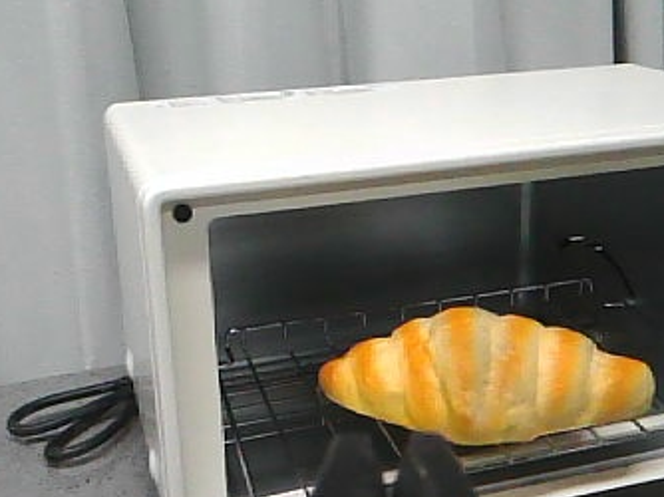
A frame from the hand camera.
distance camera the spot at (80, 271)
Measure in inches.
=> 27.7
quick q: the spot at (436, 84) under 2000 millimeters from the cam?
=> Yes.
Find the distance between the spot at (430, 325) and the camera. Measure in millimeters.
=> 465
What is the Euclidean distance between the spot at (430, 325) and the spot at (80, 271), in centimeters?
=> 32.9
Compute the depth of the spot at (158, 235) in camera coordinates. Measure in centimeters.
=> 40.7
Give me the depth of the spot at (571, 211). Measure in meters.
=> 0.661
